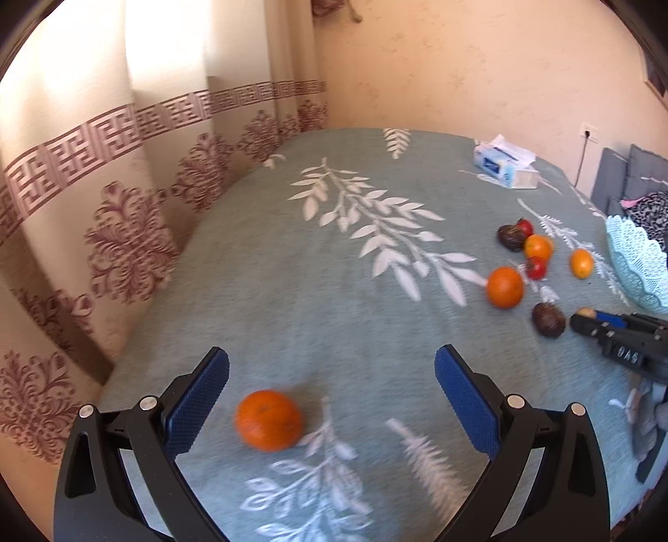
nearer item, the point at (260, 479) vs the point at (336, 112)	the point at (260, 479)
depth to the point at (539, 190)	0.38 meters
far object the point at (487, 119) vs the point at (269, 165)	the point at (487, 119)
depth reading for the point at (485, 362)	0.16 meters
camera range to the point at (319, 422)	0.15 meters
